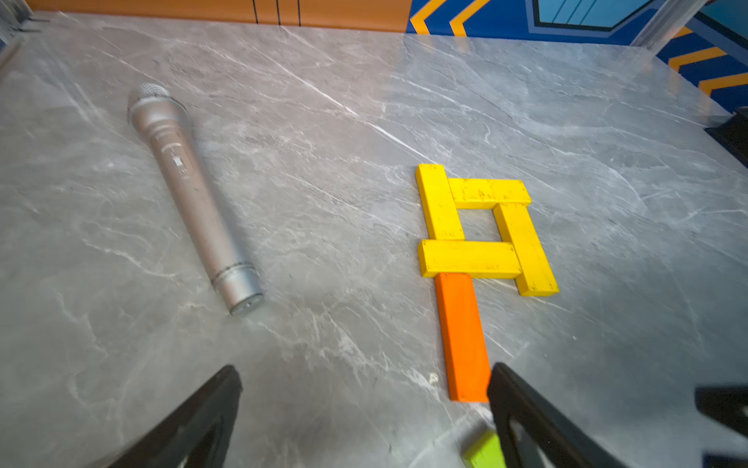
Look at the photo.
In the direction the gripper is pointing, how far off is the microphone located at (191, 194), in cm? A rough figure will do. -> 14 cm
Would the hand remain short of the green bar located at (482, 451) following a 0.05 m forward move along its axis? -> no
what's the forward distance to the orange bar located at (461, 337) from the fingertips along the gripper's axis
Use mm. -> 84 mm
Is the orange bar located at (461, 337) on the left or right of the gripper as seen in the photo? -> right
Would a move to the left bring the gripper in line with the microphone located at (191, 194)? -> yes
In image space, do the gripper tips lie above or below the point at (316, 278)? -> below
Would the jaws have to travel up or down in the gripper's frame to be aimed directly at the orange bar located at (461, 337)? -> down
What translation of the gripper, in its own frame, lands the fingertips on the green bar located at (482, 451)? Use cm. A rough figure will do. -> right: 8 cm, down: 11 cm and forward: 3 cm
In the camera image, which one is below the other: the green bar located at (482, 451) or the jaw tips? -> the green bar located at (482, 451)
